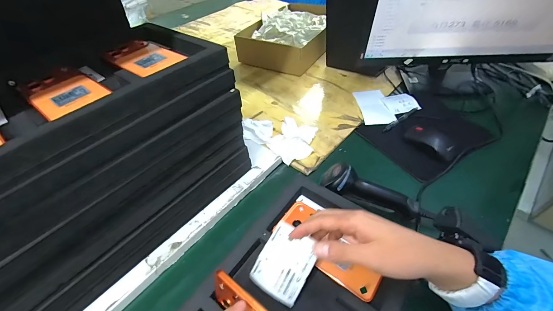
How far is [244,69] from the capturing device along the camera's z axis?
0.876 m

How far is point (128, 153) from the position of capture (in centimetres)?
31.3

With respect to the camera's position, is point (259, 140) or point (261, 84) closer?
point (259, 140)

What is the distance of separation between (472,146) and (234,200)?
20.52 inches

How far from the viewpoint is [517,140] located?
55.3 cm

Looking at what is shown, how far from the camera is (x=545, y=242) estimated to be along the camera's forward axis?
0.601 meters

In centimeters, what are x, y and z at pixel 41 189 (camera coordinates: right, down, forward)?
(-23.8, 3.4, 25.7)

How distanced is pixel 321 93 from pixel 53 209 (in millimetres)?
640

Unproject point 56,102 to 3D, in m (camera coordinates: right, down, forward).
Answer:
(-0.271, -0.065, 0.313)

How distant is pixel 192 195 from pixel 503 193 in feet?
1.872

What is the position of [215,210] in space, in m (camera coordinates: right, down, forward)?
(-0.111, 0.101, 0.464)

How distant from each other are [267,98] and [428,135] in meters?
0.421

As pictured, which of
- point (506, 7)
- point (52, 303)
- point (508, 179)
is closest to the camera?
point (52, 303)

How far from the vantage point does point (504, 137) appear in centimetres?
58.0

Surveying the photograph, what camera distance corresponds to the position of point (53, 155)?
25.4 cm

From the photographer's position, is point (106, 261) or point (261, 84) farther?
point (261, 84)

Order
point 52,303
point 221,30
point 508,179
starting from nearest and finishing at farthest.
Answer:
point 52,303 < point 508,179 < point 221,30

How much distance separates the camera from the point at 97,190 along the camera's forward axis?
299 millimetres

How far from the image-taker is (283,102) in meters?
0.711

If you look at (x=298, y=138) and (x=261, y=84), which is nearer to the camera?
(x=298, y=138)

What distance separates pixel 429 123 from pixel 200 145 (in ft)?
1.682

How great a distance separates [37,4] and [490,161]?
0.907 meters

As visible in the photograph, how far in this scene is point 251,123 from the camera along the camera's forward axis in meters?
0.648
